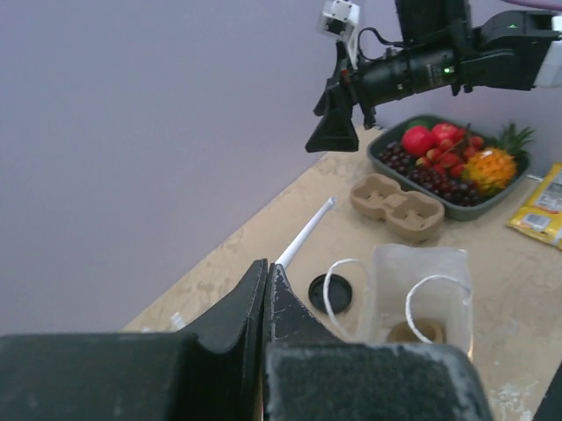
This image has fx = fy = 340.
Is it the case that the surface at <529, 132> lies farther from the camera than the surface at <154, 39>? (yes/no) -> Yes.
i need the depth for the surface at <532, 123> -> 79 cm.
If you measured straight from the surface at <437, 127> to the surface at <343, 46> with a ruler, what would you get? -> 61 cm.
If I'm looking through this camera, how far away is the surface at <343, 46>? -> 41 cm.
